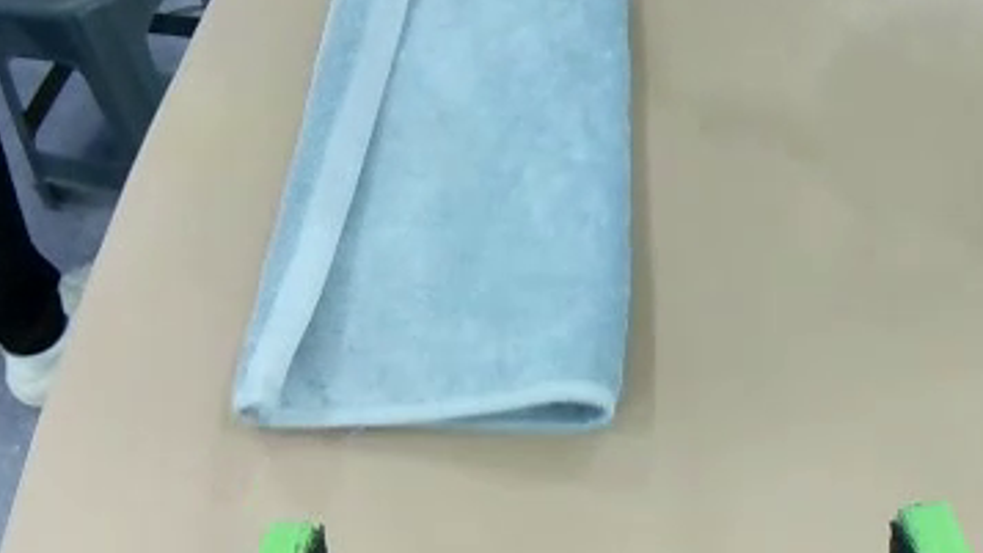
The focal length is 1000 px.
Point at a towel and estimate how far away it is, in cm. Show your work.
Location: (450, 248)
Edges: (301, 134), (630, 171)
Apparent size = √((630 − 301)² + (171 − 134)²) = 331 px
Physical size ≈ 15.7 cm
Distance from the camera = focal length × physical size / apparent size = 1000 × 15.7 / 331 = 47.4 cm
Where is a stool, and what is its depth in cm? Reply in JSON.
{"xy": [70, 1], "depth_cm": 116.9}
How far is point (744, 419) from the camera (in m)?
0.396
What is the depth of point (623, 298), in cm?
41.5
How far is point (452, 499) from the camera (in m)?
0.371
